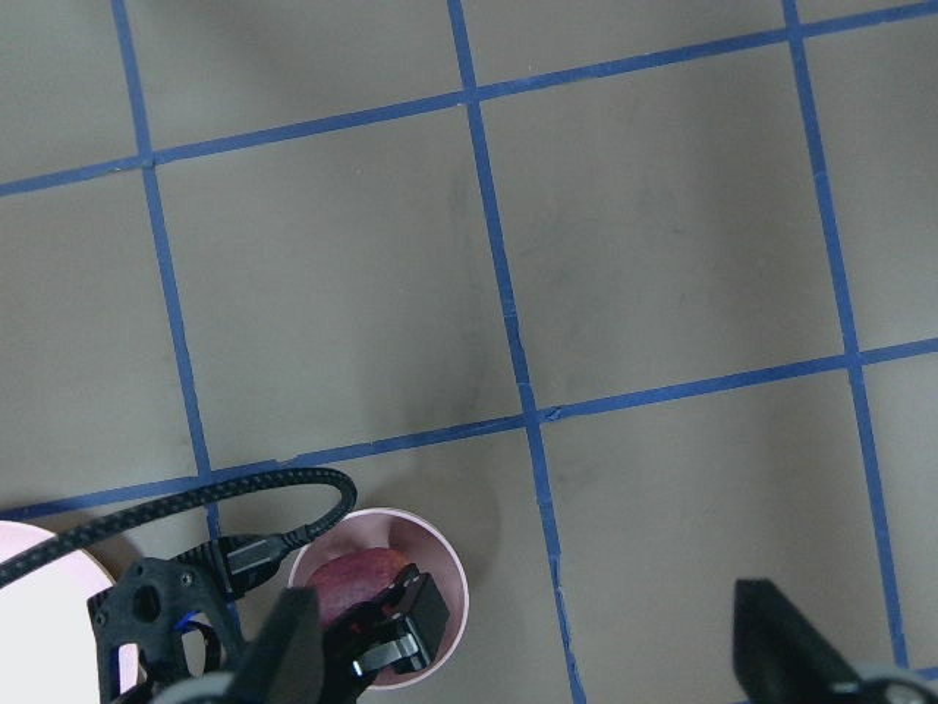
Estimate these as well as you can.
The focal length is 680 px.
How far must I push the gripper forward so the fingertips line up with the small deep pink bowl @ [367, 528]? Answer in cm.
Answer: 31.0 cm
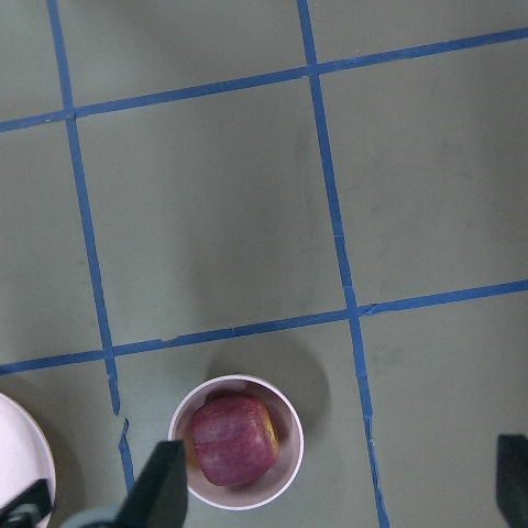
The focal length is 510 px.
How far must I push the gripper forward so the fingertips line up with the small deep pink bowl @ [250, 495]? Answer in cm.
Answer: 27.9 cm
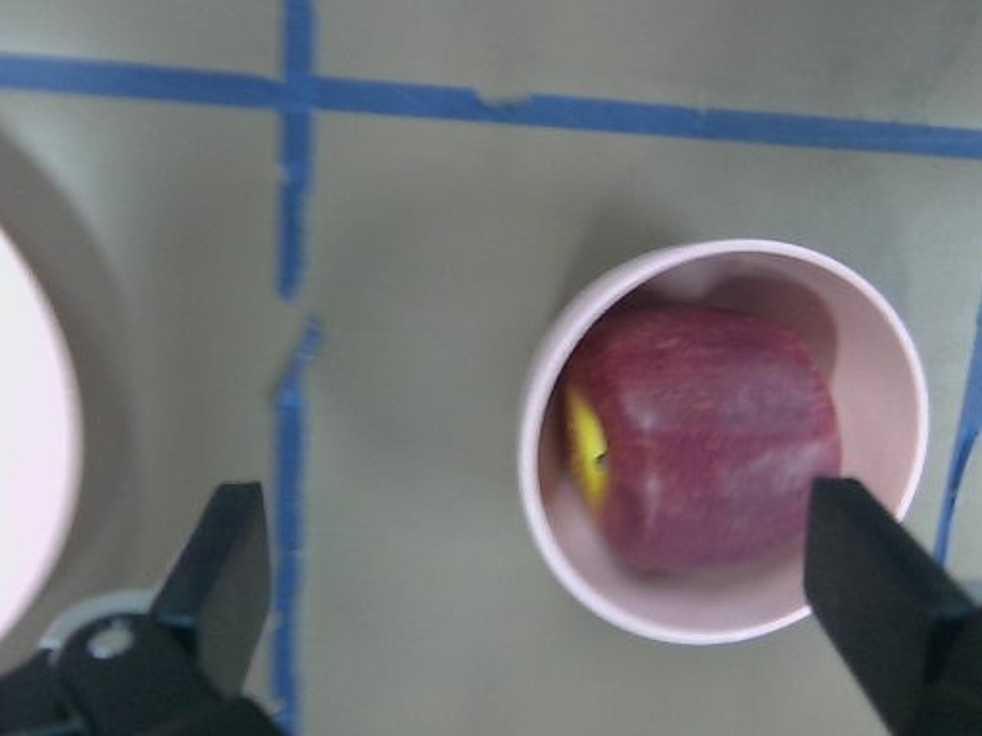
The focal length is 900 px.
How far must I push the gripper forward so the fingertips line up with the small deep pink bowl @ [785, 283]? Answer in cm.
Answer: 12.2 cm
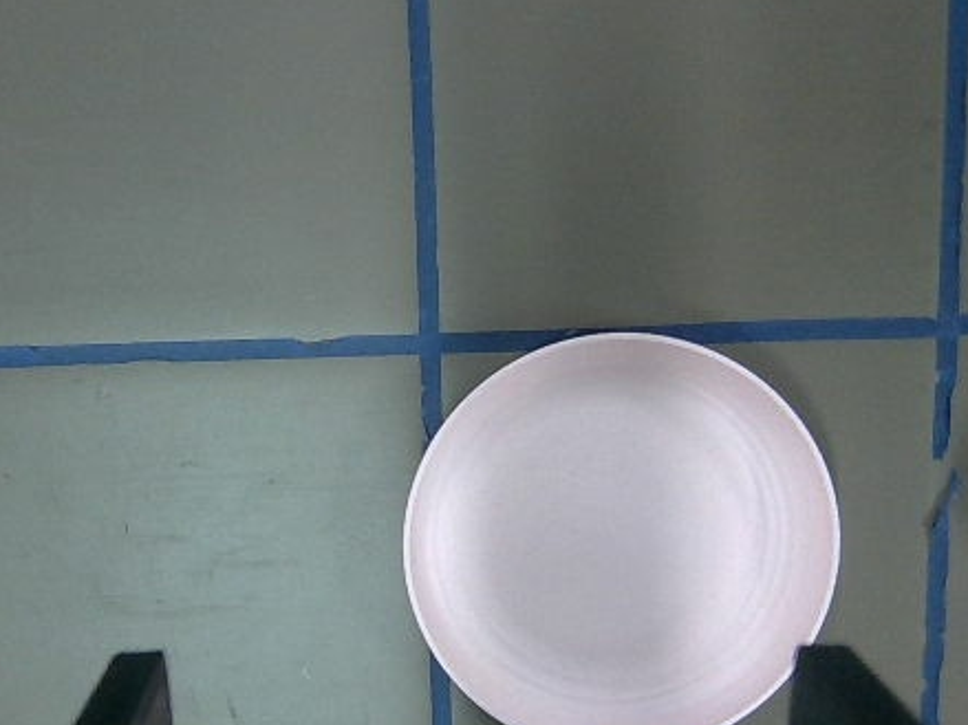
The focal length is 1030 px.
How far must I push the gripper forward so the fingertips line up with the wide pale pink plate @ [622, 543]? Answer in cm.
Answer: 32.8 cm
